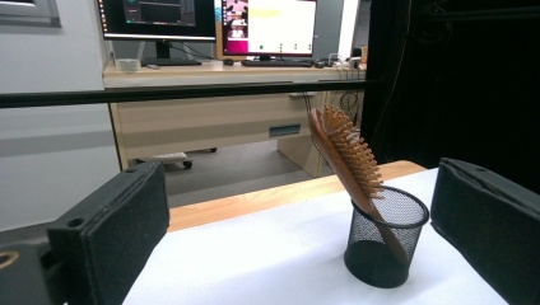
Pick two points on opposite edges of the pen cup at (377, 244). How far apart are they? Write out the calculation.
True size ≈ 12.4 cm
Edge pixels: (365, 281), (397, 190)
Size in pixels = sqrt((397 - 365)^2 + (281 - 190)^2) = 96 px
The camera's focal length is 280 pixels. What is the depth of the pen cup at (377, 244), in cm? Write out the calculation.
Distance = focal length * true size / size in pixels = 280 * 12.4 / 96 = 36.2 cm
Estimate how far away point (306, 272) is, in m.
0.358
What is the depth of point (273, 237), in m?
0.421
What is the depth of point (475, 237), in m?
0.075
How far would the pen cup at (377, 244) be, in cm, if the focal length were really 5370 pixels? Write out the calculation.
Distance = focal length * true size / size in pixels = 5370 * 12.4 / 96 = 693.6 cm
